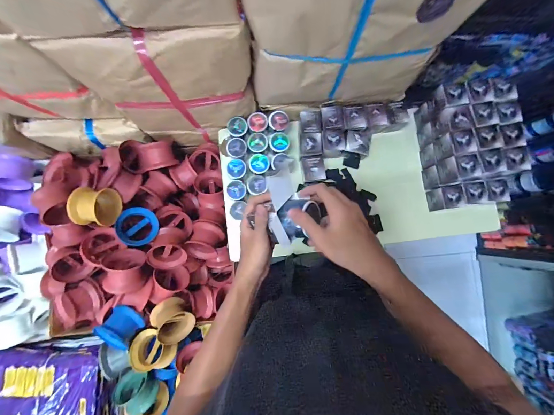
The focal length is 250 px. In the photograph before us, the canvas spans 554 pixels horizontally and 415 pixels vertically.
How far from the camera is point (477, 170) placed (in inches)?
23.37

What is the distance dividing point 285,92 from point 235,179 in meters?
0.254

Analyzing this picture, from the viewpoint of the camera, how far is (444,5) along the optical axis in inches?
14.48

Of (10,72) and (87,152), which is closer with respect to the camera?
(10,72)

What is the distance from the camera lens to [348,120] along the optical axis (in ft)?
2.234

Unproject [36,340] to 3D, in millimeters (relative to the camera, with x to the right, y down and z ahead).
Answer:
(-768, 424, 783)

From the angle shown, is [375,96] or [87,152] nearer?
[375,96]

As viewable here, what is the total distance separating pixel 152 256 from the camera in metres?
0.724

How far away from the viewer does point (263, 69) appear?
533 millimetres

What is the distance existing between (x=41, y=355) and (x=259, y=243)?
939mm

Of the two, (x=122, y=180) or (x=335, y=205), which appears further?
(x=122, y=180)

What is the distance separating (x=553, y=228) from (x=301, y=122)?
1.330m

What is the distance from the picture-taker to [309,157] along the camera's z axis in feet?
2.201

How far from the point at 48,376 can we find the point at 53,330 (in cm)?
13.1

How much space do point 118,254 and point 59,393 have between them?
469 millimetres

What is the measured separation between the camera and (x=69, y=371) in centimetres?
76.0

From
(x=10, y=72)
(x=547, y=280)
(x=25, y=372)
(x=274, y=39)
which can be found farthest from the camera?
(x=547, y=280)

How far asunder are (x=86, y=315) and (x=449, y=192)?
1228mm

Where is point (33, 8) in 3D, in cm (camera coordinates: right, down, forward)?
(-35.7, -29.2, 36.0)

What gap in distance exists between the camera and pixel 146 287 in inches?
28.53

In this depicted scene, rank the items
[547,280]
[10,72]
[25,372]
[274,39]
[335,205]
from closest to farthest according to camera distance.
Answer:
1. [335,205]
2. [274,39]
3. [10,72]
4. [25,372]
5. [547,280]

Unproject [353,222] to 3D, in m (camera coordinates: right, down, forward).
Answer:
(0.100, 0.020, 0.321)

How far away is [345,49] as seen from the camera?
0.447 metres
